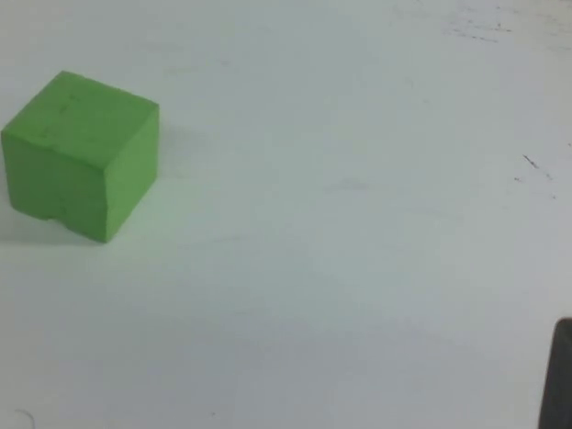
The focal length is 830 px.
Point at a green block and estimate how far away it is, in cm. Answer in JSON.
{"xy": [81, 135], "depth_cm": 23.6}
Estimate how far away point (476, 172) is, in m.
0.302
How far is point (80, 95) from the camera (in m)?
0.249
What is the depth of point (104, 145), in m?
0.235
